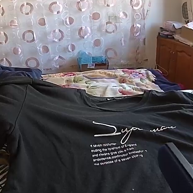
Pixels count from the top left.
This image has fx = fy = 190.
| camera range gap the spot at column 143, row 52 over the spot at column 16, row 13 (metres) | 0.5 |
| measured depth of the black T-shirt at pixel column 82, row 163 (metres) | 0.3 |
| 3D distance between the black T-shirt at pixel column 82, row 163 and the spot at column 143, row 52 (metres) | 2.1 |
